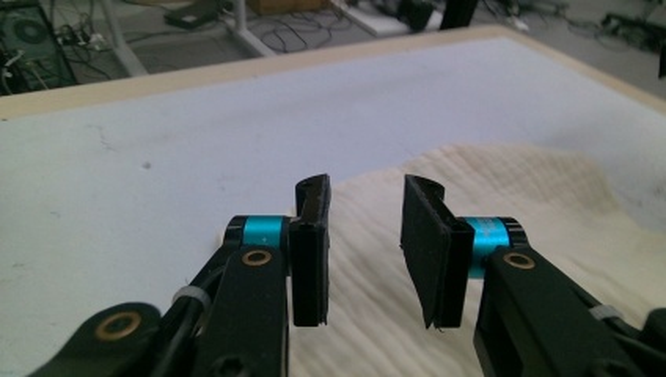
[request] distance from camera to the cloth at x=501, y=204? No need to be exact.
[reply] ~25 centimetres
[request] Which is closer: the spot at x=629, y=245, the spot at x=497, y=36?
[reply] the spot at x=629, y=245
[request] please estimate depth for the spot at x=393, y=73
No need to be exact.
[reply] ~38 centimetres
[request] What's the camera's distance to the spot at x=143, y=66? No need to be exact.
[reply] ~151 centimetres
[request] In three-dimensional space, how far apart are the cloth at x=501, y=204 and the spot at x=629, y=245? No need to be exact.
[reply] ~9 centimetres
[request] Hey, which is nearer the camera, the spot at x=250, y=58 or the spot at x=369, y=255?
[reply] the spot at x=369, y=255
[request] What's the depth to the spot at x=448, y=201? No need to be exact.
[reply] ~24 centimetres
